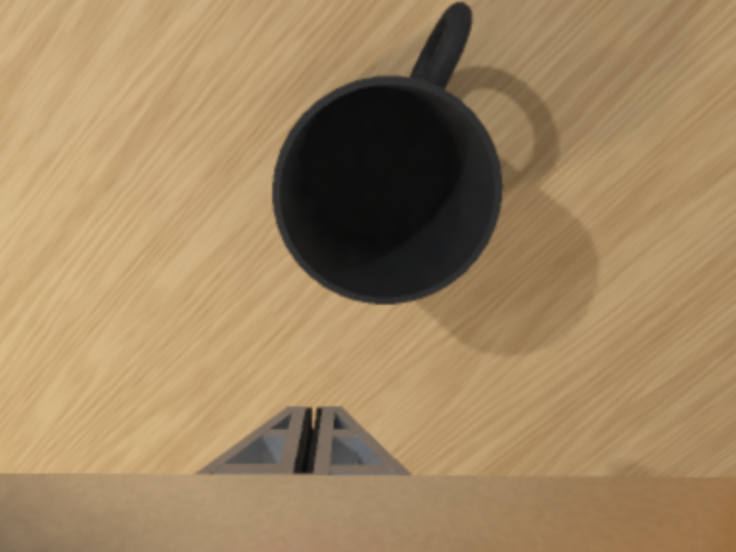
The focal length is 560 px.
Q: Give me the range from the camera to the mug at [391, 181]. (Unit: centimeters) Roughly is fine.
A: About 32 centimeters.
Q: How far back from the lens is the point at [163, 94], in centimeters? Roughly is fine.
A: 30 centimeters, roughly.
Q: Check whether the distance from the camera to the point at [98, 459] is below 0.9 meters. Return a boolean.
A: true
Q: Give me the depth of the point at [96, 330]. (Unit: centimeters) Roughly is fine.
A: Its depth is about 34 centimeters.
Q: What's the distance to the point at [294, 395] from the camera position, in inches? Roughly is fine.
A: 14 inches.
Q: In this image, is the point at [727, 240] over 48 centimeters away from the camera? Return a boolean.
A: false
